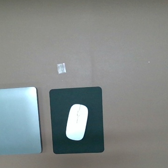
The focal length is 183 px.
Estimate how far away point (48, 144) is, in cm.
58.7
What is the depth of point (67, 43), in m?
0.552
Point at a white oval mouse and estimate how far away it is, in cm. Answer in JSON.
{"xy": [77, 122], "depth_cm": 55.8}
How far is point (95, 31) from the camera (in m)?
0.543
